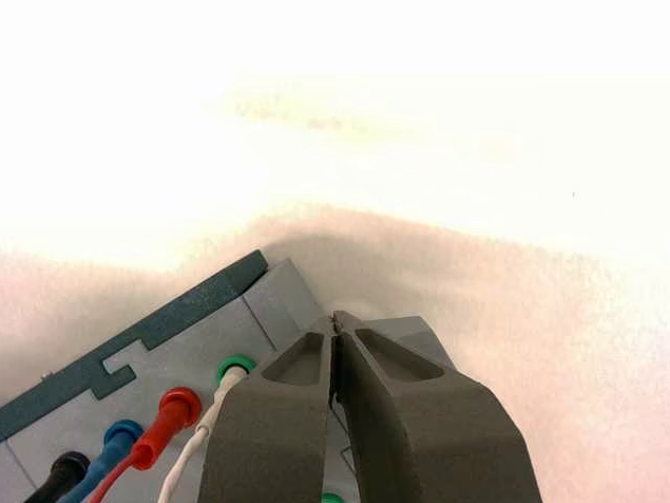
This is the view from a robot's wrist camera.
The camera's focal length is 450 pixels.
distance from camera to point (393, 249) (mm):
230
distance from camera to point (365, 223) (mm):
228
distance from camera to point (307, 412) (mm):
75
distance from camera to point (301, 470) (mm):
69
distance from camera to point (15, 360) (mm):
233
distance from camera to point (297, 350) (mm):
105
